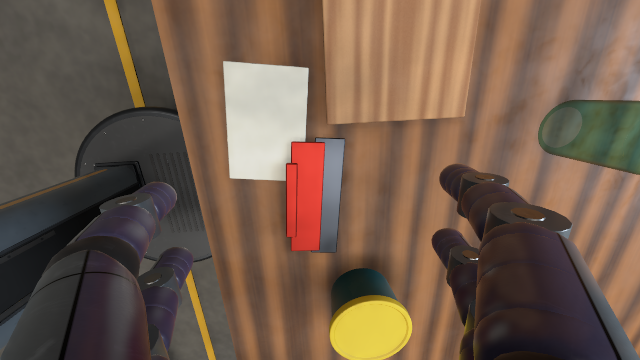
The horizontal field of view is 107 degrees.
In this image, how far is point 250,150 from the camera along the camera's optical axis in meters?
0.28

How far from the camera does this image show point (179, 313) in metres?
1.35

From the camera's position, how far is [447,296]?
377mm

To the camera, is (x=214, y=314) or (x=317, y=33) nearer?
(x=317, y=33)

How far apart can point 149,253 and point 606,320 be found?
3.762 feet

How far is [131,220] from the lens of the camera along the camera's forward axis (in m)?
0.10

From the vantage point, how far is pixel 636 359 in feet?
0.12

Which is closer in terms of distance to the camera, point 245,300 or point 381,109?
point 381,109

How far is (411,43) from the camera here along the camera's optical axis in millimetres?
250

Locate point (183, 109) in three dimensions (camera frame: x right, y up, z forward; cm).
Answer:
(-15.1, 7.8, 26.7)

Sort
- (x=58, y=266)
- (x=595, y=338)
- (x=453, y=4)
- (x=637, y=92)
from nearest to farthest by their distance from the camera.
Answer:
(x=595, y=338) → (x=58, y=266) → (x=453, y=4) → (x=637, y=92)

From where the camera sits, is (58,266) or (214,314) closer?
(58,266)

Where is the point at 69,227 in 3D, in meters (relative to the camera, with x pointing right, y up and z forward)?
(-0.594, -0.113, 0.571)

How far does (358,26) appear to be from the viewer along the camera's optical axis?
24.2 centimetres

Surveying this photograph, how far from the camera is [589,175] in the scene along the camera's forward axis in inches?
12.59

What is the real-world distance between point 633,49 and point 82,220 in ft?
3.40

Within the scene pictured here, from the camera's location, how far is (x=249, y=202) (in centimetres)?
30.8

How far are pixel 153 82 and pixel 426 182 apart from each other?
110.2 cm

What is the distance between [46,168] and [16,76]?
369 mm

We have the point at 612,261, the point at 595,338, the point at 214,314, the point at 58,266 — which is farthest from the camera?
the point at 214,314

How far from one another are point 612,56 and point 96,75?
1402 mm

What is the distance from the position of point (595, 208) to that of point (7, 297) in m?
0.99

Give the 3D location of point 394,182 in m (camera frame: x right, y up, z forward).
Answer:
(0.096, -0.003, 0.309)
